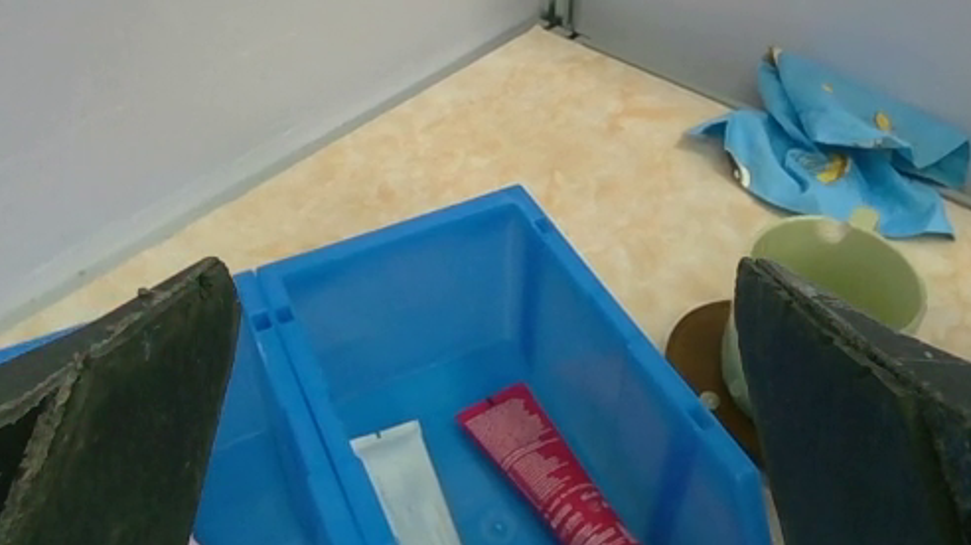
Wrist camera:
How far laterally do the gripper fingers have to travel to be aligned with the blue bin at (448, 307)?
Left: 2 cm
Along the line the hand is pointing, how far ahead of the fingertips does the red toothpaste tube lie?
11 cm
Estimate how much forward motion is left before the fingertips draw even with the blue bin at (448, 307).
18 cm
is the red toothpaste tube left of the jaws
No
